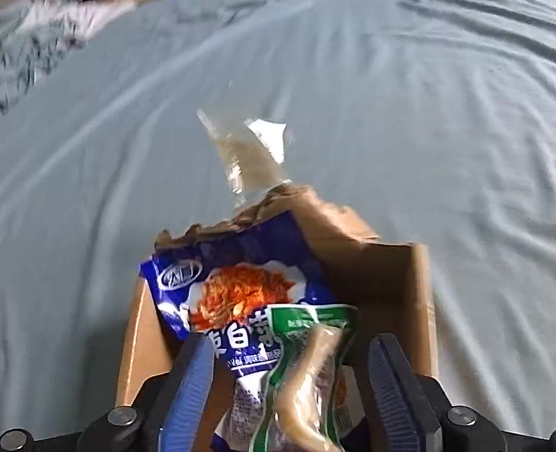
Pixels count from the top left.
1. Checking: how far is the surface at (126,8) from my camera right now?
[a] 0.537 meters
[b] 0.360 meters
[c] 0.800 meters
c
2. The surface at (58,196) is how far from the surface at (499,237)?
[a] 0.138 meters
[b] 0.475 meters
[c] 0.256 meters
b
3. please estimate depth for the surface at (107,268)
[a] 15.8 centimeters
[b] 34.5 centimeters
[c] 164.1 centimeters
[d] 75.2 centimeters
b
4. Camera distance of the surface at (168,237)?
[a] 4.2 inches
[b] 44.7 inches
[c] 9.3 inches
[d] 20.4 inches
c
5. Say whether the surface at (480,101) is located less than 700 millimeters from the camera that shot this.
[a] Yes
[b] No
a
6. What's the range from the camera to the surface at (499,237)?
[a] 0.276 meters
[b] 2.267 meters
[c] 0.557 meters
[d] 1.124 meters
a
